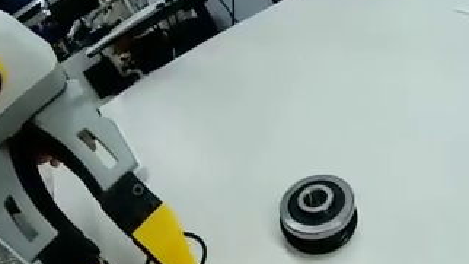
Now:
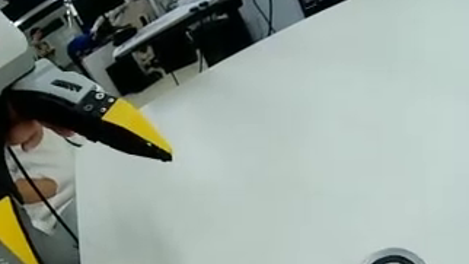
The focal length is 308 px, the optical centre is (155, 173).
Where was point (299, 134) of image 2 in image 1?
[247, 103]
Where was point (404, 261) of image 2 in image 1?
[328, 184]
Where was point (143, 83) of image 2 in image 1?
[122, 85]
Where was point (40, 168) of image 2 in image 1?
hidden
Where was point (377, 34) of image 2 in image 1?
[331, 15]
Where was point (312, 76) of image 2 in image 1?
[265, 56]
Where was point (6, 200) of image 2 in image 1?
moved
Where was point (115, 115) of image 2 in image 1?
moved
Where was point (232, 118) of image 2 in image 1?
[191, 98]
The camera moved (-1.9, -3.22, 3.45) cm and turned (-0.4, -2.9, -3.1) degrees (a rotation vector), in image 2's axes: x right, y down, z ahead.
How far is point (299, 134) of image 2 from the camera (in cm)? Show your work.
Match in image 1: (247, 103)
Lens distortion: too large to triangulate
Estimated depth: about 26.0 cm
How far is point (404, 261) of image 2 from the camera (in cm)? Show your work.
Match in image 1: (328, 184)
Lens distortion: too large to triangulate
Estimated depth: about 10.5 cm
